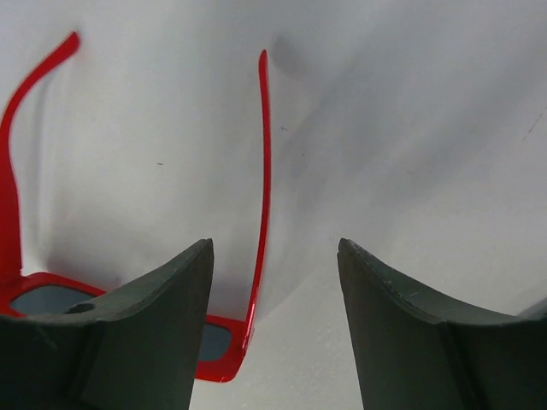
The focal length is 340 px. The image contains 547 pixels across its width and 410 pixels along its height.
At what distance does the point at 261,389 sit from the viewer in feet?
0.670

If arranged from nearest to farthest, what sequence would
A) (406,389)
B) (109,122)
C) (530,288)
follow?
(406,389)
(530,288)
(109,122)

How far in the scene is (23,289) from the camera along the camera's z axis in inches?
7.30

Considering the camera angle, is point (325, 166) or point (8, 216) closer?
point (325, 166)

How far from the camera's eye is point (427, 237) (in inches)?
6.67

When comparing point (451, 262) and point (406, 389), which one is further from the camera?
point (451, 262)

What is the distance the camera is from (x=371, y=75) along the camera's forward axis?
0.522ft

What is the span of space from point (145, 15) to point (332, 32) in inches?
3.83

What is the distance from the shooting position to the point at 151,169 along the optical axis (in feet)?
0.618

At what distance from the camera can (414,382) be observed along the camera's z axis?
0.222 feet

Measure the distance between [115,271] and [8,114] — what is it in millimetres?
112

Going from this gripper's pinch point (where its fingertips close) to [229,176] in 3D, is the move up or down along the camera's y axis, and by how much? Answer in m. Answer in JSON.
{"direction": "up", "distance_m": 0.034}

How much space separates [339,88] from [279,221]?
0.074 meters

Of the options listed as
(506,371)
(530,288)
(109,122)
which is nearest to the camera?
(506,371)

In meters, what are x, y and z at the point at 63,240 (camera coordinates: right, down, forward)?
(-0.135, 0.021, 0.208)

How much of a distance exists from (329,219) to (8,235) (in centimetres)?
19.0

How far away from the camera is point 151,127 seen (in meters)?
0.183

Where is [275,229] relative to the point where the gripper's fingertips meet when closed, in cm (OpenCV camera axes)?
(0.0, -0.5, 3.3)

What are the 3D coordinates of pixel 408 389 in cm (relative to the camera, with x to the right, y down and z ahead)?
(2.9, 3.9, 7.2)

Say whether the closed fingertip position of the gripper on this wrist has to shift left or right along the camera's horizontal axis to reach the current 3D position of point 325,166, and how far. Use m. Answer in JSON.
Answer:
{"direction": "right", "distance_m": 0.026}

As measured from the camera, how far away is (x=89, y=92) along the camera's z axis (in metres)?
0.186

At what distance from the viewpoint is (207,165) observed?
18.2 centimetres

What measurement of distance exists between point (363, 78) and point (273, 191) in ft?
0.236

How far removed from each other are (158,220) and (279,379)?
0.120 metres

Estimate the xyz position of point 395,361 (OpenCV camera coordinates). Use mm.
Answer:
(27, 35, 76)

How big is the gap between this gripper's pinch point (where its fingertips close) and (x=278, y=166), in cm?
4.6

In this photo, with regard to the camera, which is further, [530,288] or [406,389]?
[530,288]
